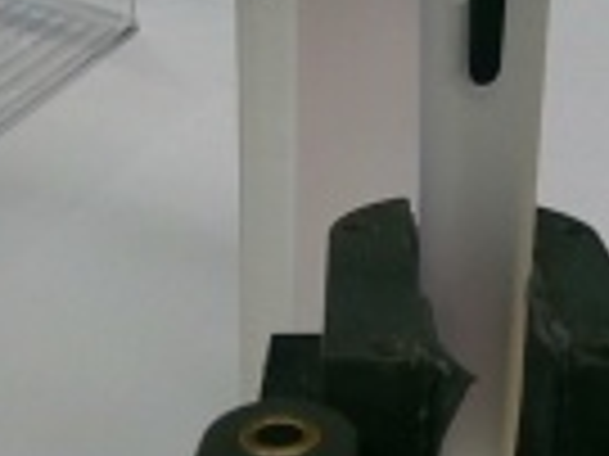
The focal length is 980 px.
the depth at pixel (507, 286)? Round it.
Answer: approximately 8cm
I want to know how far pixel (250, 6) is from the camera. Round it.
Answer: approximately 14cm
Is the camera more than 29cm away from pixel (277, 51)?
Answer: no
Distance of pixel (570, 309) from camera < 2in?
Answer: no
